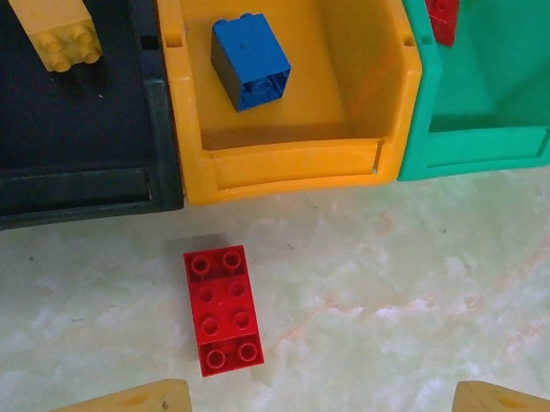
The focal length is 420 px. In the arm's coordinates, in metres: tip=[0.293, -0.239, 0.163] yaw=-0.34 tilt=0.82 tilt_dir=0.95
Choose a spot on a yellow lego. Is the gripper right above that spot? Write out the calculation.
Yellow lego: pixel (55, 27)
Where the gripper would land: (251, 365)
Offset right in the image: about -0.111 m
Offset up in the image: about 0.162 m
Image right, in the arm's axes = (cos(yaw), sin(yaw)) = (cos(-0.34), sin(-0.34)) = (0.943, -0.333)
Image up, in the arm's axes = (-sin(yaw), cos(yaw)) = (0.333, 0.943)
Move = offset right * image right + offset up * image up = -0.111 * (0.943, -0.333) + 0.162 * (0.333, 0.943) = (-0.051, 0.190) m
Goal = tip + move = (0.293, -0.239) + (-0.051, 0.190) = (0.242, -0.049) m
Length of the move = sqrt((-0.051)^2 + 0.190^2) = 0.197 m
Lined up (within 0.02 m)? 0.197 >= 0.02, so no
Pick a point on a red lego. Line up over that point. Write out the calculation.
Red lego: pixel (441, 12)
Where the gripper would land: (251, 365)
Offset right in the image: about 0.120 m
Offset up in the image: about 0.244 m
Image right, in the arm's axes = (cos(yaw), sin(yaw)) = (cos(-0.34), sin(-0.34)) = (0.943, -0.333)
Image up, in the arm's axes = (-sin(yaw), cos(yaw)) = (0.333, 0.943)
Move = offset right * image right + offset up * image up = 0.120 * (0.943, -0.333) + 0.244 * (0.333, 0.943) = (0.194, 0.190) m
Goal = tip + move = (0.293, -0.239) + (0.194, 0.190) = (0.487, -0.049) m
Length of the move = sqrt(0.194^2 + 0.190^2) = 0.272 m
Lined up before the move (within 0.02 m)? 0.272 >= 0.02, so no
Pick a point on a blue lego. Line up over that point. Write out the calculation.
Blue lego: pixel (251, 62)
Where the gripper would land: (251, 365)
Offset right in the image: about -0.012 m
Offset up in the image: about 0.162 m
Image right, in the arm's axes = (cos(yaw), sin(yaw)) = (cos(-0.34), sin(-0.34)) = (0.943, -0.333)
Image up, in the arm's axes = (-sin(yaw), cos(yaw)) = (0.333, 0.943)
Move = offset right * image right + offset up * image up = -0.012 * (0.943, -0.333) + 0.162 * (0.333, 0.943) = (0.043, 0.157) m
Goal = tip + move = (0.293, -0.239) + (0.043, 0.157) = (0.336, -0.082) m
Length of the move = sqrt(0.043^2 + 0.157^2) = 0.163 m
Lined up before the move (within 0.02 m)? 0.163 >= 0.02, so no
